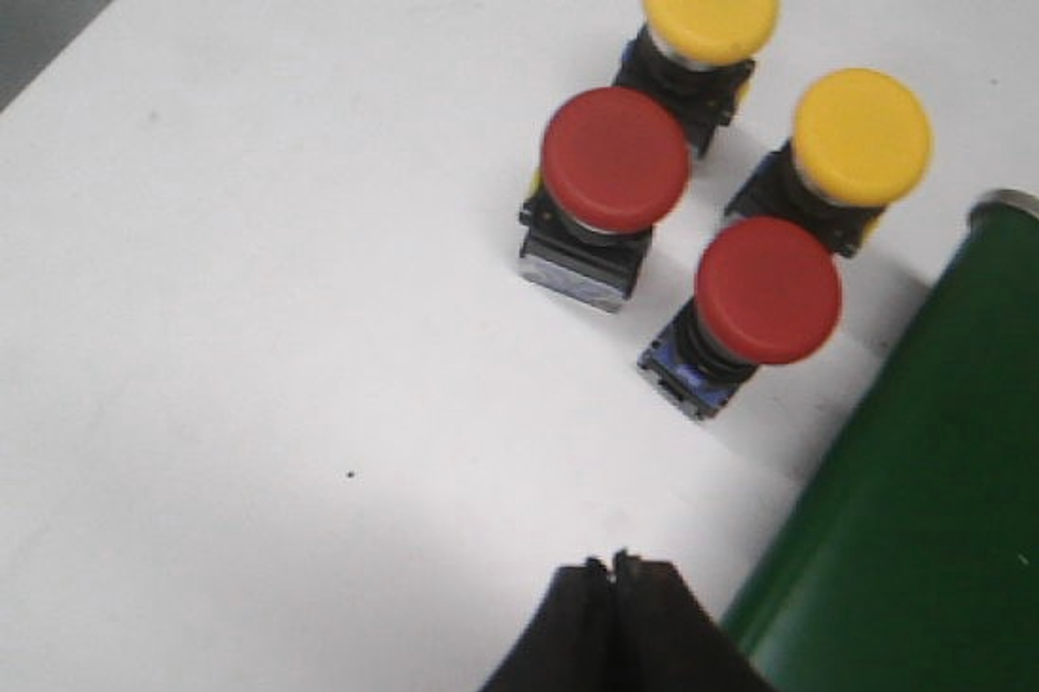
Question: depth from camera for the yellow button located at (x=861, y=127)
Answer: 25.0 centimeters

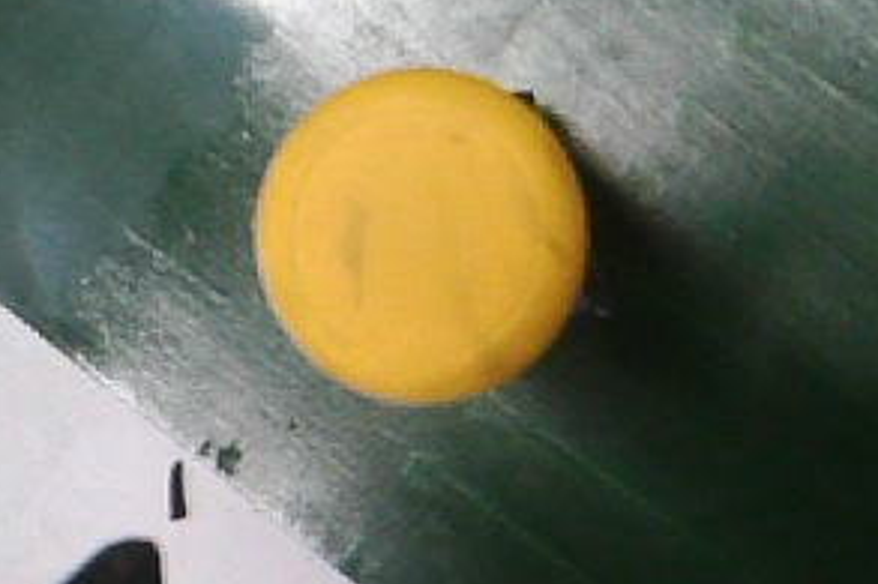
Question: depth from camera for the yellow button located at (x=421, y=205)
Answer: 15.4 centimeters

